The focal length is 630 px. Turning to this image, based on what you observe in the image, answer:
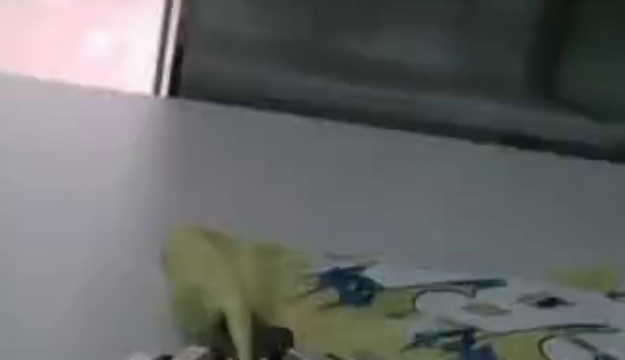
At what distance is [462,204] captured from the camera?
19.08 inches

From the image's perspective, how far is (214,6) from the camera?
4.806ft

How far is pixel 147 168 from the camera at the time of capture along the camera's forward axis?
408 mm

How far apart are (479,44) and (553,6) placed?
7.42 inches

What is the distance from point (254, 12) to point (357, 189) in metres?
1.113

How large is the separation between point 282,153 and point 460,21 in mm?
1227

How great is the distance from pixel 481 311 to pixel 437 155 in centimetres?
29.0

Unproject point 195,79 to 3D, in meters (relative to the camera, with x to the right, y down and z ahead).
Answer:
(-0.215, -0.183, 1.123)

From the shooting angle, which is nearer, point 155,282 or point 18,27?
point 155,282

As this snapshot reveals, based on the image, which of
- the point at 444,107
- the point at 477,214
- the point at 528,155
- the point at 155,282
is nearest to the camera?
the point at 155,282

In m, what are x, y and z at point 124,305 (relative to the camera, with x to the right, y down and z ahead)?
(-0.080, 0.053, 0.257)

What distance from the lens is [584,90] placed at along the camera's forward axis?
1607 mm

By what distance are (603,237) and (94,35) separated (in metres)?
1.433

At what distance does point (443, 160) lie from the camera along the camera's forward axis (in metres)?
0.592

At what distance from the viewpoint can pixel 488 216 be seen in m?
0.475

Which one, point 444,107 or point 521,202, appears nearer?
point 521,202

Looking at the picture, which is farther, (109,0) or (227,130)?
(109,0)

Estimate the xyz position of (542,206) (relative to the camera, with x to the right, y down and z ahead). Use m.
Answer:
(0.174, 0.021, 0.524)

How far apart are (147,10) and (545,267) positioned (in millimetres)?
1422

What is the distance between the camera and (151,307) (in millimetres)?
261

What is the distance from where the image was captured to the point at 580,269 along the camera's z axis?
41.3 centimetres

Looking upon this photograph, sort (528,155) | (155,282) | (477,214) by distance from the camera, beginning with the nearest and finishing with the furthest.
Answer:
(155,282) < (477,214) < (528,155)

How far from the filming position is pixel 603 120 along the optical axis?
1.416 m
